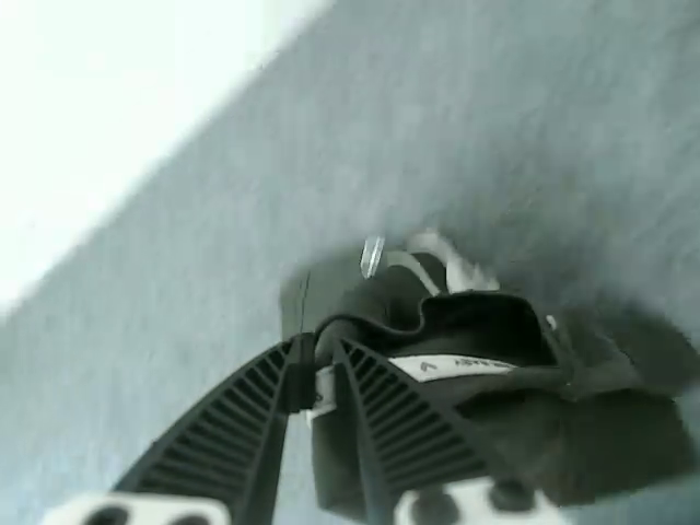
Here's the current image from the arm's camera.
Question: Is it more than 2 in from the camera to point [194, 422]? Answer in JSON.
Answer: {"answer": true}

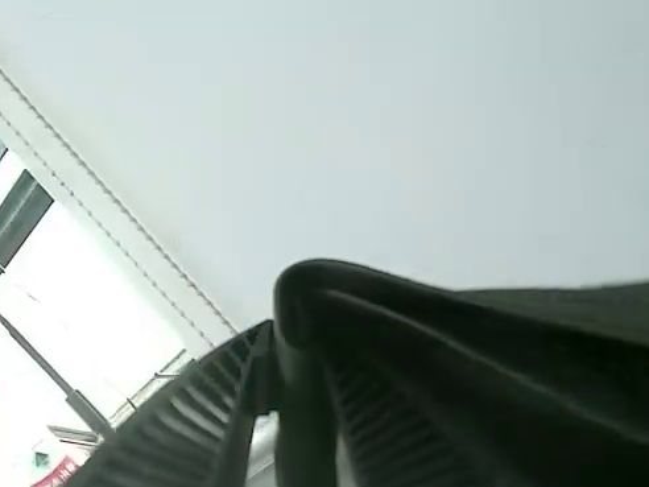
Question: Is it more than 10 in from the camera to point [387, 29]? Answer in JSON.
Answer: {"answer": true}

